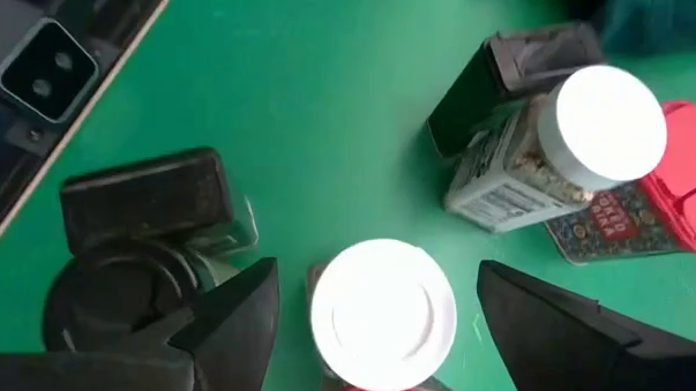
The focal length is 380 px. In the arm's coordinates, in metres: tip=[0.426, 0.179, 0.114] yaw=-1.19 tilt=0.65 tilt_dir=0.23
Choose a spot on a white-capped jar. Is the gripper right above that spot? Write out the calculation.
White-capped jar: pixel (384, 311)
Going straight down, the gripper lands at: (382, 274)
Gap right in the picture ~ 0.001 m
Gap up in the picture ~ -0.010 m
Picture right, in the arm's axes = (cos(yaw), sin(yaw)) = (cos(-1.19), sin(-1.19)) = (0.372, -0.928)
Picture up, in the arm's axes = (-sin(yaw), cos(yaw)) = (0.928, 0.372)
Move = gap right * picture right + gap up * picture up = 0.001 * (0.372, -0.928) + (-0.010) * (0.928, 0.372) = (-0.009, -0.005) m
Goal = tip + move = (0.426, 0.179) + (-0.009, -0.005) = (0.417, 0.174) m
Distance to move = sqrt((-0.009)**2 + (-0.005)**2) = 0.010 m
Lined up (within 0.02 m)? 0.010 < 0.02, so yes
